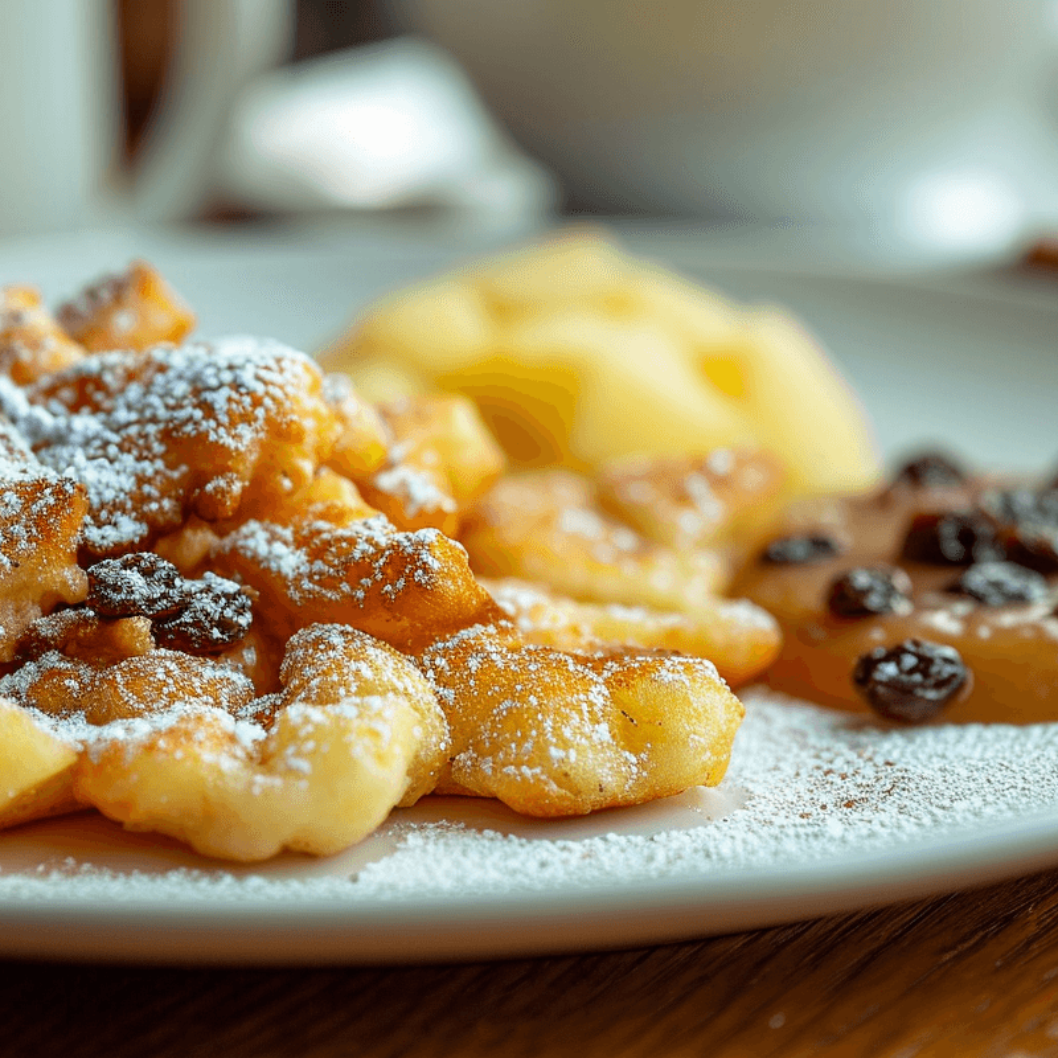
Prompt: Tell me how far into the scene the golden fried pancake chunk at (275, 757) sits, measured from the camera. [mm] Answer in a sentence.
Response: The photo places the golden fried pancake chunk at (275, 757) at a depth of 258 millimeters.

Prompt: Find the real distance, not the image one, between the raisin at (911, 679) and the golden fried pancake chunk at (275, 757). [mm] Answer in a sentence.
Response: Between the raisin at (911, 679) and the golden fried pancake chunk at (275, 757), the distance is 85 millimeters.

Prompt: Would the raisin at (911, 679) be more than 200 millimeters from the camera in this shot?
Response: Yep.

